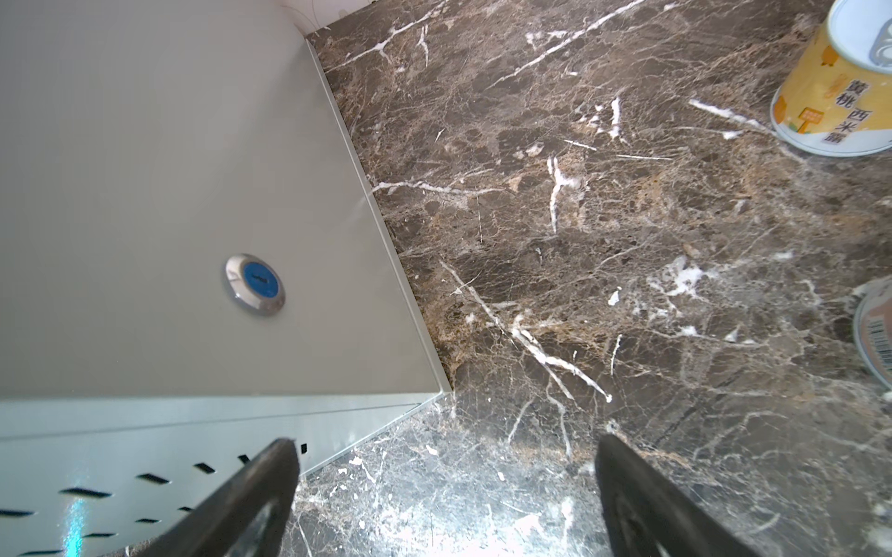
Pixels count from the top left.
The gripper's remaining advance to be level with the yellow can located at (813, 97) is 157 millimeters.
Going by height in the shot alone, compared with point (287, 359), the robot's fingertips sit lower.
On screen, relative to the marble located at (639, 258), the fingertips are lower.
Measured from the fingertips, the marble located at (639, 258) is 214 millimeters away.
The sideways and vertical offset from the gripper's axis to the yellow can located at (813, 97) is 233 millimeters right and 93 millimeters up.
